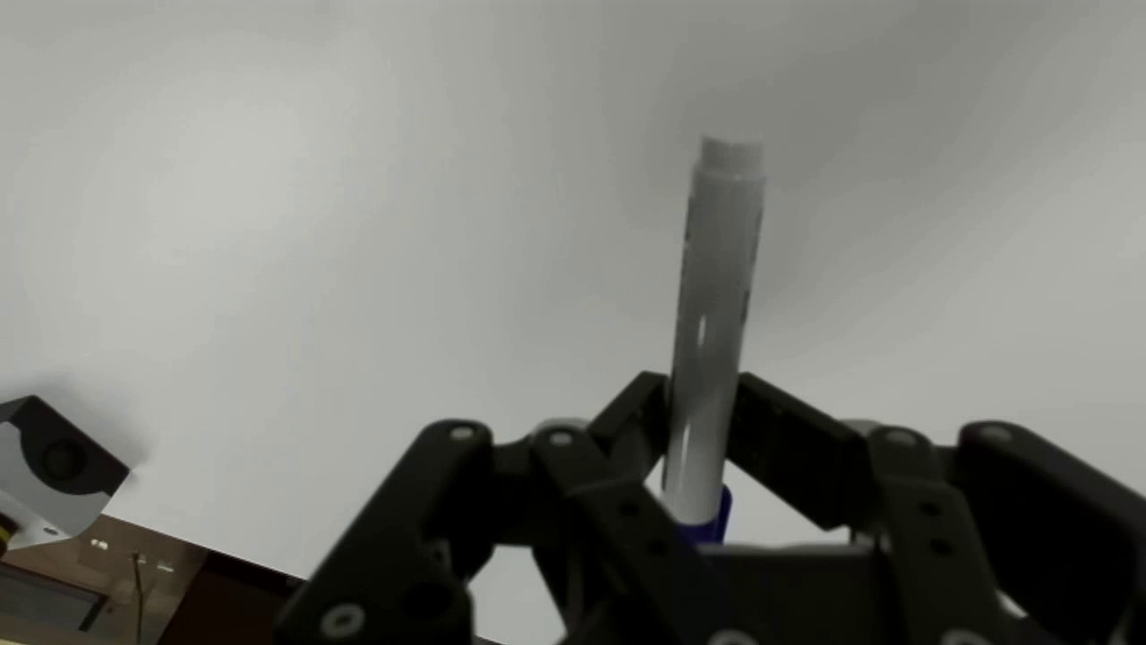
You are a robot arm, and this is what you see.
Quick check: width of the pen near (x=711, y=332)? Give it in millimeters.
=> My estimate is 16 millimeters.
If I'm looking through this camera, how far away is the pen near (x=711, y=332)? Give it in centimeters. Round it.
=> I'd estimate 15 centimeters.
